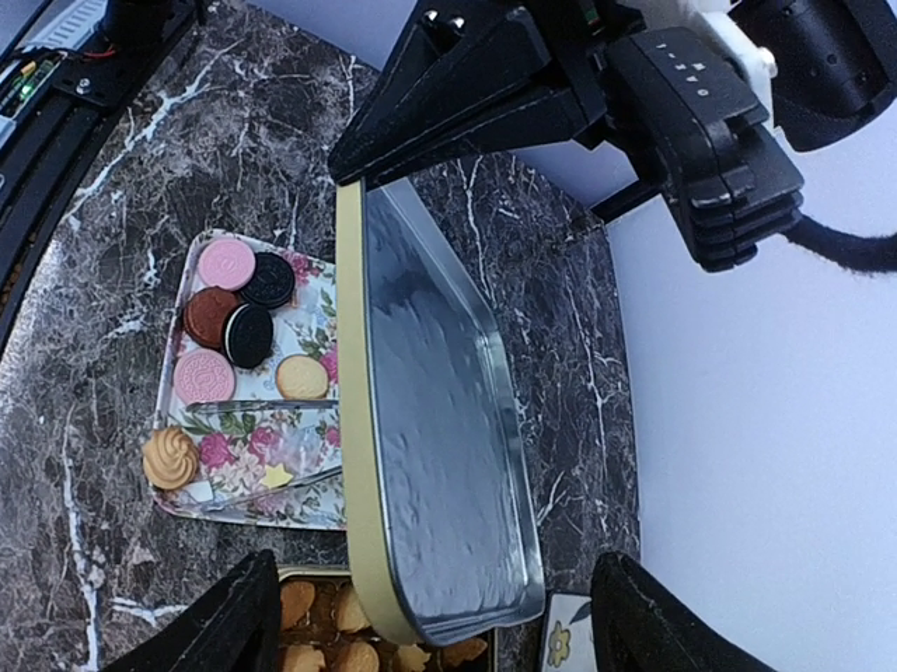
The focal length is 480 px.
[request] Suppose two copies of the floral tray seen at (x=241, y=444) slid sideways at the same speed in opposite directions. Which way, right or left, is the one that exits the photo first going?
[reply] Left.
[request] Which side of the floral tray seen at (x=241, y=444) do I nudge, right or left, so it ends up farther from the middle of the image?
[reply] Right.
